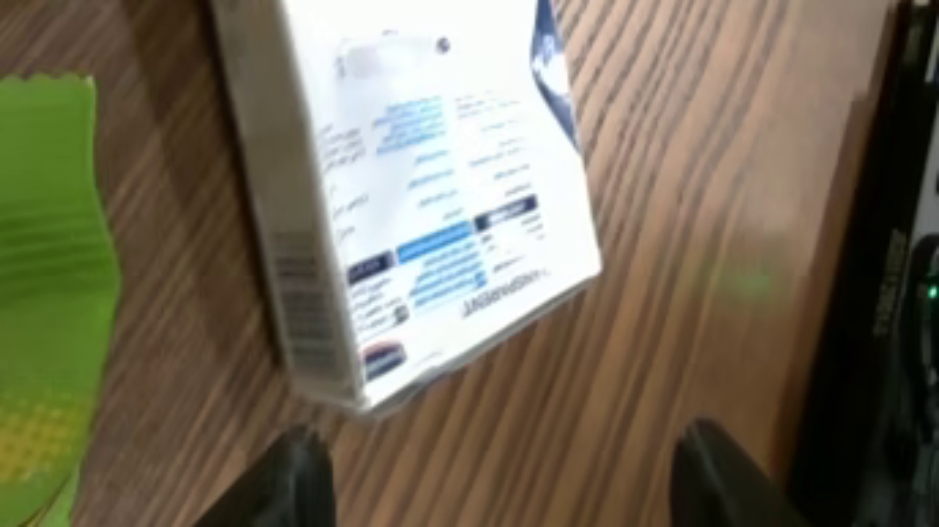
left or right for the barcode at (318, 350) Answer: Left
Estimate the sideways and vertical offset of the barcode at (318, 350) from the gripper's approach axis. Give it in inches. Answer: Left by 1.4 inches, down by 1.4 inches
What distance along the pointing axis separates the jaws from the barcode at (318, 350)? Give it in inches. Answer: Around 2.6 inches
